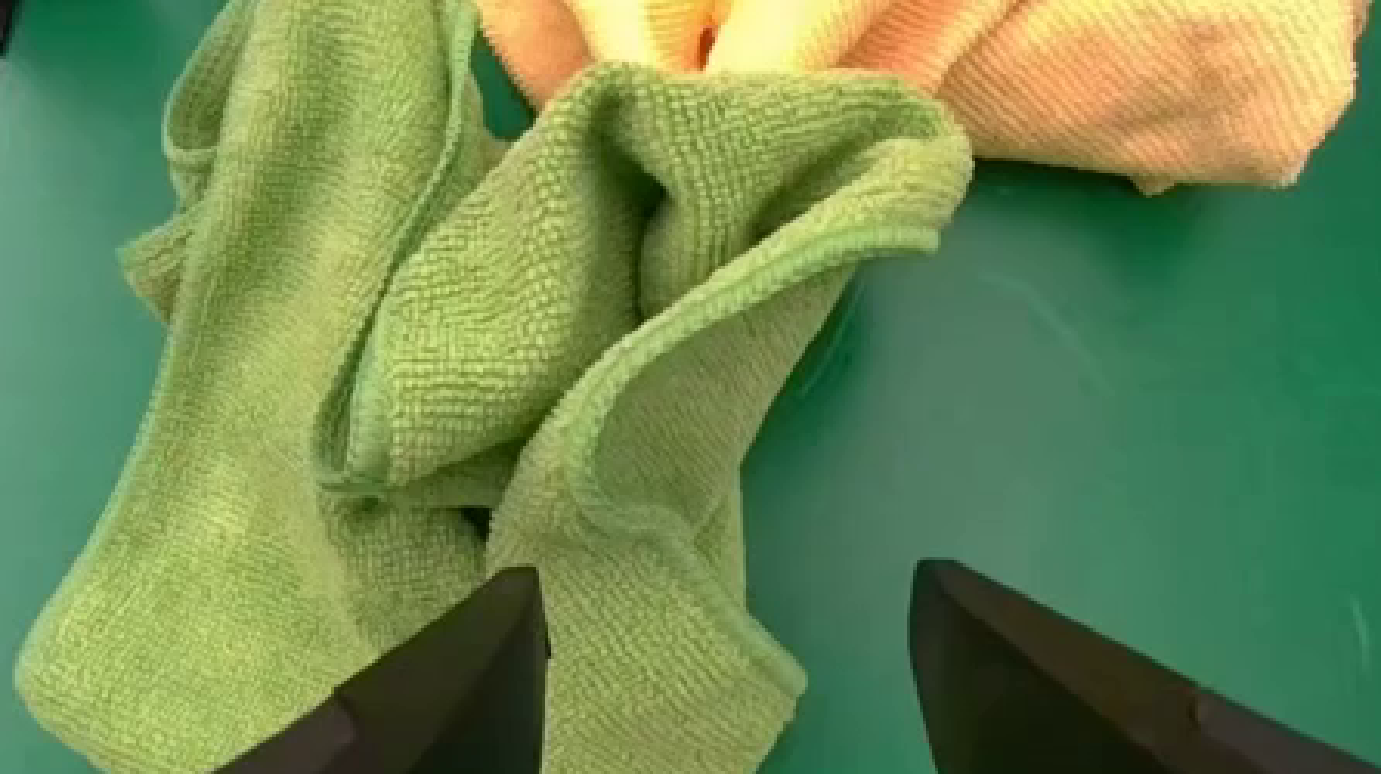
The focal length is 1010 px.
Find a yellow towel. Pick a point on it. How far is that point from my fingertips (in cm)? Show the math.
Where the fingertips would meet: pixel (724, 626), depth ≈ 10.9 cm
Yellow towel: pixel (1122, 29), depth ≈ 18.9 cm
Ahead = object depth − fingertip depth = 18.9 − 10.9 = 8.0 cm
Right of the fingertips ≈ 8.3 cm
Down from the fingertips ≈ -9.9 cm
Total distance = √(ahead² + right² + down²) = √(8.0² + 8.3² + (-9.9)²) = 15.2 cm
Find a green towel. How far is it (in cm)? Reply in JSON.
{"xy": [490, 329], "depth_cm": 15.9}
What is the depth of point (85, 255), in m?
0.25
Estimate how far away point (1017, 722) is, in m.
0.08
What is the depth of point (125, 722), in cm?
20.2
